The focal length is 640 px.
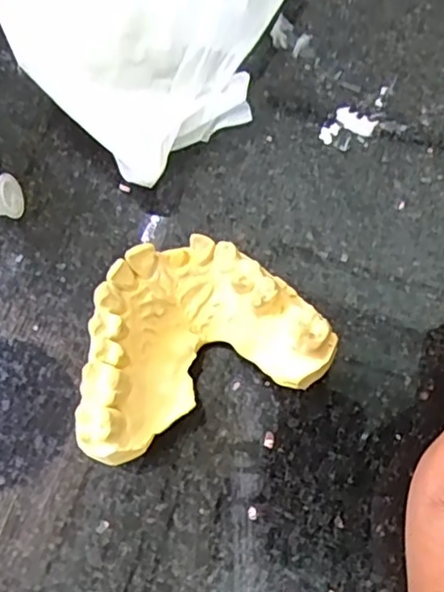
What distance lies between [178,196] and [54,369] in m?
0.067

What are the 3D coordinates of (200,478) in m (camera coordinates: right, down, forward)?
(-0.006, 0.052, 0.179)

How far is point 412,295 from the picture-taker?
0.192 m

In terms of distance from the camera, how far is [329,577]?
167mm

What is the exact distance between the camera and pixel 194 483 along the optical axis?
0.587 feet

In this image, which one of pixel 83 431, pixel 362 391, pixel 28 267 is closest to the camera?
pixel 83 431

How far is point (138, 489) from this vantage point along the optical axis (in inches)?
7.07

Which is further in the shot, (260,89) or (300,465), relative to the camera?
(260,89)

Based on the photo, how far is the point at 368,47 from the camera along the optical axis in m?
0.224

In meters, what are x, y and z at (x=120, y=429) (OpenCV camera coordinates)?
(-0.025, 0.034, 0.161)

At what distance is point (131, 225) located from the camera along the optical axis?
208 millimetres

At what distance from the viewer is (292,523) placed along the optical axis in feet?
0.567

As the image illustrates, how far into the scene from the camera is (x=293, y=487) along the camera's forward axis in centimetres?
17.6

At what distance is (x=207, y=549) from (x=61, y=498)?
0.143 feet

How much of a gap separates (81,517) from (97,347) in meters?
0.050

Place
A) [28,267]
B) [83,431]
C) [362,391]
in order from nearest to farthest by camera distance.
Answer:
[83,431], [362,391], [28,267]

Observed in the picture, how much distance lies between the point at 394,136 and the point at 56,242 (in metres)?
0.115

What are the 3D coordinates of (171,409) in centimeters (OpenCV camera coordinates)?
(-1.4, 3.1, 17.2)

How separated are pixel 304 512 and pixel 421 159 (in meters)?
0.118

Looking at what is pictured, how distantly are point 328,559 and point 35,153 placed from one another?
0.518ft

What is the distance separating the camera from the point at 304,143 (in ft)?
0.700

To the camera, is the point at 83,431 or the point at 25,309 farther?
the point at 25,309

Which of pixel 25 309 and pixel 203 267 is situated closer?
pixel 203 267
